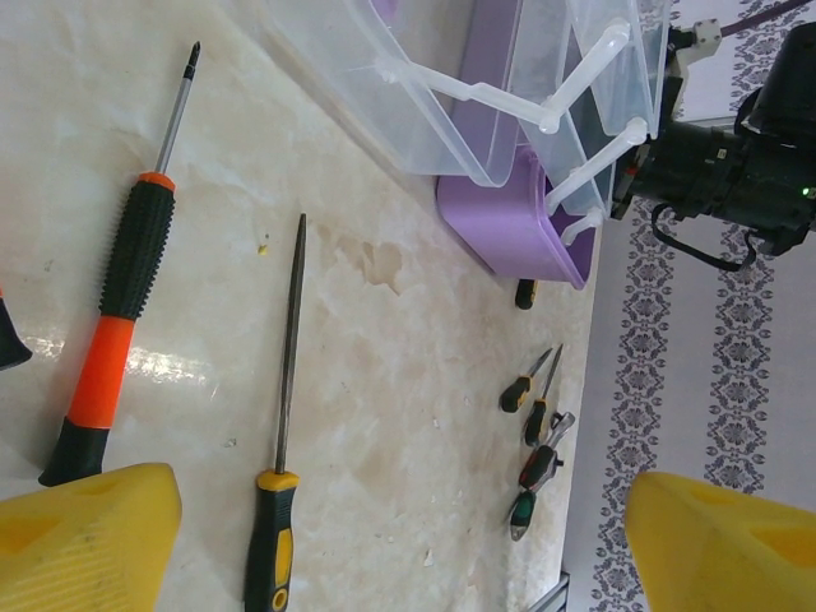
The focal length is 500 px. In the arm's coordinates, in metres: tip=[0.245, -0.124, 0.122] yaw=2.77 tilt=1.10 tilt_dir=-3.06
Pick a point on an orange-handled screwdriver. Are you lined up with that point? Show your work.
Orange-handled screwdriver: pixel (121, 306)
Where the gripper would land if lowered vertically: (106, 417)
Error right in the image ≈ 0.006 m
Error up in the image ≈ 0.032 m
Image right, in the arm's axes = (cos(yaw), sin(yaw)) = (cos(2.77), sin(2.77)) = (-0.932, 0.363)
Image up, in the arm's axes = (-sin(yaw), cos(yaw)) = (-0.363, -0.932)
Move = error right * image right + error up * image up = 0.006 * (-0.932, 0.363) + 0.032 * (-0.363, -0.932) = (-0.017, -0.028) m
Goal = tip + move = (0.245, -0.124) + (-0.017, -0.028) = (0.228, -0.152) m
Length of the move = sqrt((-0.017)^2 + (-0.028)^2) = 0.033 m
Lined up (within 0.02 m)? 0.033 >= 0.02, so no
